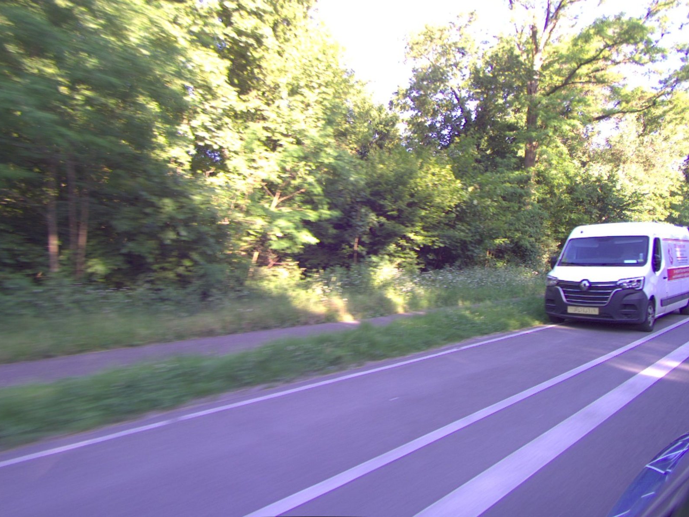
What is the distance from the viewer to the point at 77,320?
25.4ft

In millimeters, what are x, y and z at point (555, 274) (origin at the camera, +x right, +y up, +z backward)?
(4845, -342, -10231)

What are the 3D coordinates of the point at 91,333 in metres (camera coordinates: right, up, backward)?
(-4.45, -1.26, -7.24)

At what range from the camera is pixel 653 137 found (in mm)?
39818

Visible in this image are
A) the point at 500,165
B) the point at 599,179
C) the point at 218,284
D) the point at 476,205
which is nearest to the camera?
the point at 218,284

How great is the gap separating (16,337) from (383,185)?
11.6 meters

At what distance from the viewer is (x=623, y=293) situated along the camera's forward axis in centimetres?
922

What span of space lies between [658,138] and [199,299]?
4427cm

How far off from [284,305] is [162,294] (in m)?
2.99

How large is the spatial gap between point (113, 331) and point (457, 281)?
11.6m

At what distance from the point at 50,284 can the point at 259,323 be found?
4.47m

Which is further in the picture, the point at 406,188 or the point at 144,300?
the point at 406,188

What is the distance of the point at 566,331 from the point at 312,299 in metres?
5.51

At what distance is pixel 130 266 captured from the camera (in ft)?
36.0

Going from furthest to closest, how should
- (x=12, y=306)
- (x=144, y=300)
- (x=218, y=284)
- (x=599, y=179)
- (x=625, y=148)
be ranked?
1. (x=625, y=148)
2. (x=599, y=179)
3. (x=218, y=284)
4. (x=144, y=300)
5. (x=12, y=306)

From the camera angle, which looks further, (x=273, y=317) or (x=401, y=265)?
(x=401, y=265)

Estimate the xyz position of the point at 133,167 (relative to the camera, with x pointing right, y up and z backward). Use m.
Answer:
(-5.64, 2.34, -11.06)

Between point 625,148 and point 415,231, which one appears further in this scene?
point 625,148

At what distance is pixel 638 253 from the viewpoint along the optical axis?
35.5ft

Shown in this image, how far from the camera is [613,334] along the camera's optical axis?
8810mm

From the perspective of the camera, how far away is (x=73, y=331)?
710 cm

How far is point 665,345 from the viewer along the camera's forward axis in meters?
7.76

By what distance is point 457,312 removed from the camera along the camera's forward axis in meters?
9.62
